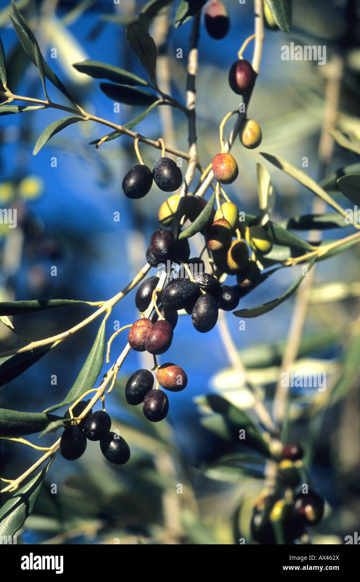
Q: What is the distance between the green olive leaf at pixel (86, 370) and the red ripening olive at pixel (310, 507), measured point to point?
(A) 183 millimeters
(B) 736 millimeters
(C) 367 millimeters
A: A
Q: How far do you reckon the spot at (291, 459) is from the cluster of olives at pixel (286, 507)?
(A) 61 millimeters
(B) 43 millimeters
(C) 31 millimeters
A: C
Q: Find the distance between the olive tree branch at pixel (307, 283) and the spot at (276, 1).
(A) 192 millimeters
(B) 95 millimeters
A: A
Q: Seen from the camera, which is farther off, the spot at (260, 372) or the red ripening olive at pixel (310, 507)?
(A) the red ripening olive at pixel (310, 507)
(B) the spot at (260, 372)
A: B
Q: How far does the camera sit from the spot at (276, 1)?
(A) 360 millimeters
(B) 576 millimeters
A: A
